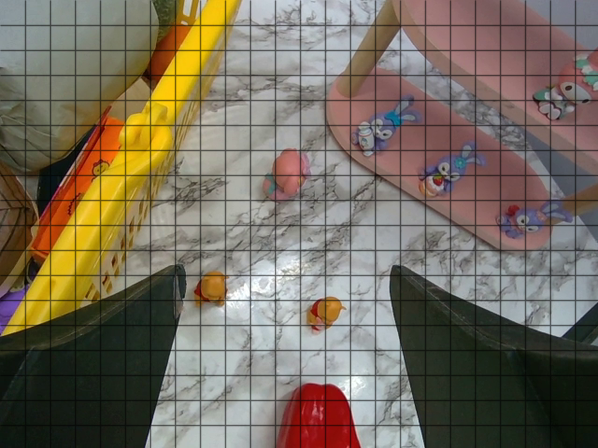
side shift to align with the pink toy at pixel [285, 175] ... Left 11 millimetres.
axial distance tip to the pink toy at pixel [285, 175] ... 221 millimetres.
